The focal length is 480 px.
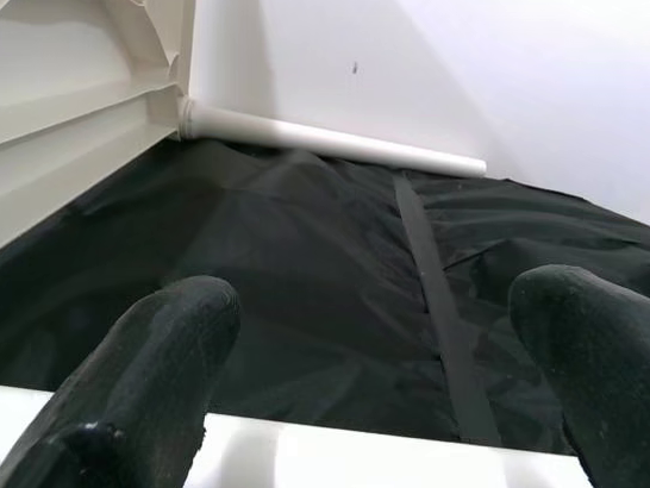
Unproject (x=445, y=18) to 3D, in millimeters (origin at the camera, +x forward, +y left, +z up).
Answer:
(536, -136, 253)

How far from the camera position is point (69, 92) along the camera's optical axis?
0.322m

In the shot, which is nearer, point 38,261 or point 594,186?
point 38,261

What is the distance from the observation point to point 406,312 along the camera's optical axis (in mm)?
266

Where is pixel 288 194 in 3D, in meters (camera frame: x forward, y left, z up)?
(0.357, 0.027, 0.037)

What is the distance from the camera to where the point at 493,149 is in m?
0.582

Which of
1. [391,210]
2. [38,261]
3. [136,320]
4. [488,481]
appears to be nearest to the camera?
[136,320]

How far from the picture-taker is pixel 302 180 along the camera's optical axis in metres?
0.396

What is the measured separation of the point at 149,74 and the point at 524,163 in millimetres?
433

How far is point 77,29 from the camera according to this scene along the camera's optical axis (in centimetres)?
32.2

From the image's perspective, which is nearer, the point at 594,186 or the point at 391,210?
the point at 391,210

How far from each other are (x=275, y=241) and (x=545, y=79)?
1.437ft

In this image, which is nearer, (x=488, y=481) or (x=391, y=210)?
(x=488, y=481)

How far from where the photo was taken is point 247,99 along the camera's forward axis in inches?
22.81

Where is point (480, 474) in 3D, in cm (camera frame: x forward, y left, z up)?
(13.4, -4.3, -6.4)

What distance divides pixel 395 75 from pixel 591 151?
0.256 meters

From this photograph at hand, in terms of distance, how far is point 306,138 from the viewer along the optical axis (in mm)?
570

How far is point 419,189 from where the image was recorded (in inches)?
19.86

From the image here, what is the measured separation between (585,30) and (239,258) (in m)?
0.502

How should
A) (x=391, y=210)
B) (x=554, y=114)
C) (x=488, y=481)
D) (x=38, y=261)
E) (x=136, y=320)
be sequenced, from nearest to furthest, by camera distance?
(x=136, y=320), (x=488, y=481), (x=38, y=261), (x=391, y=210), (x=554, y=114)

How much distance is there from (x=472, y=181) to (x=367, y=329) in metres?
0.373

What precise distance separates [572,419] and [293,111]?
542 millimetres

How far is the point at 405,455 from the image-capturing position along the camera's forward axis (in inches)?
5.38
